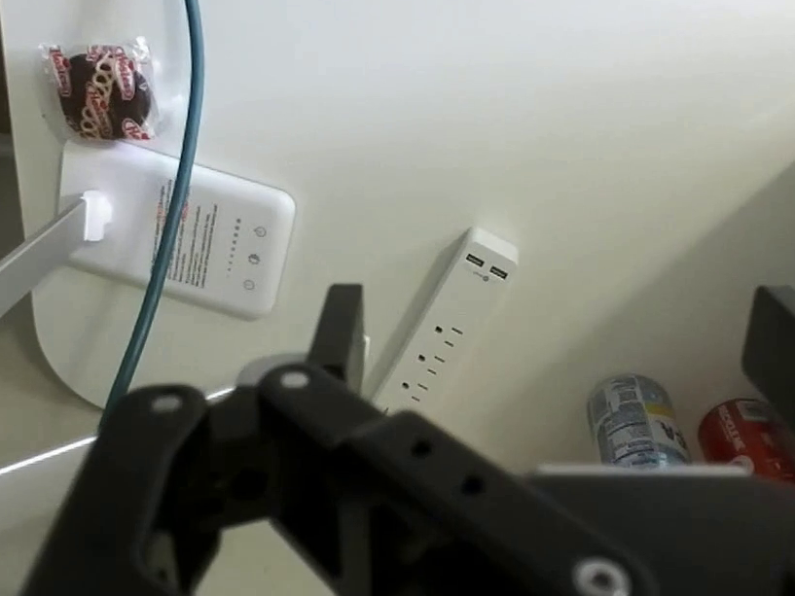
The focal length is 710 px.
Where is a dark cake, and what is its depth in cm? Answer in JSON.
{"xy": [102, 96], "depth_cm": 50.5}
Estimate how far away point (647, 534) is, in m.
0.086
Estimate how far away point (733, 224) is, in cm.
50.9
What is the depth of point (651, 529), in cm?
8.7
